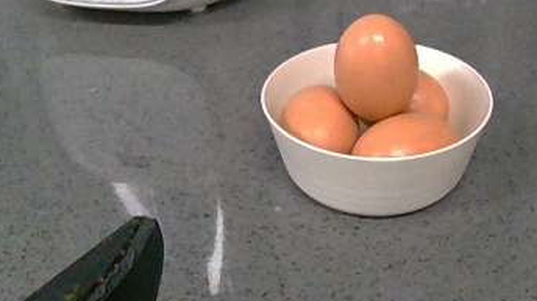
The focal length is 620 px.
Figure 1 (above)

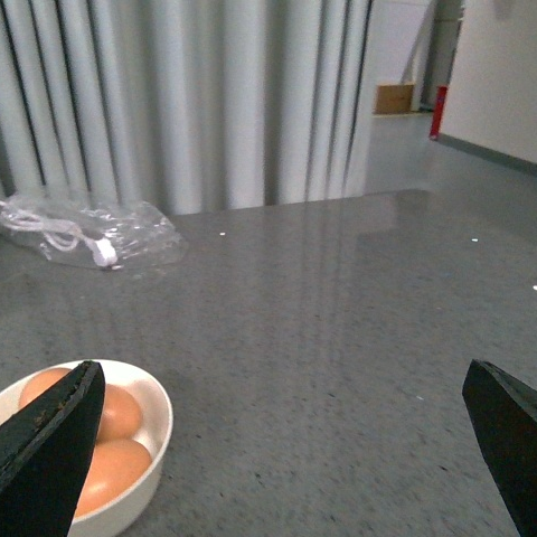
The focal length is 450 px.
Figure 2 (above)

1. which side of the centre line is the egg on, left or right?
left
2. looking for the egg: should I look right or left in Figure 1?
right
